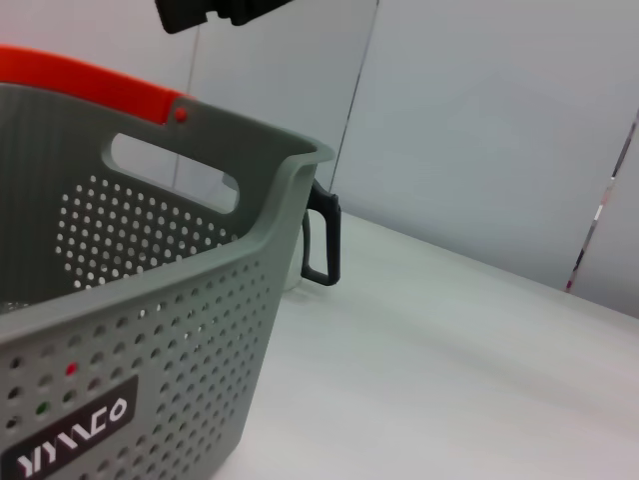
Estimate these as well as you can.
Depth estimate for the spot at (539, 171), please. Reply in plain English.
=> Estimated at 88.2 centimeters.
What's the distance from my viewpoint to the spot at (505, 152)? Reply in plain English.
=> 89.2 centimeters or so.
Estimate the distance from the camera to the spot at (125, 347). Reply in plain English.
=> Somewhere near 21.8 centimeters.
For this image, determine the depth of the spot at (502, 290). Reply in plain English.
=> The depth is 79.4 centimeters.
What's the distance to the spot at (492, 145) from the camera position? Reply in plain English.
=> The spot at (492, 145) sits about 89.6 centimeters away.
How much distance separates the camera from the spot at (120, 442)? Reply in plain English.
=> 23.7 centimeters, roughly.
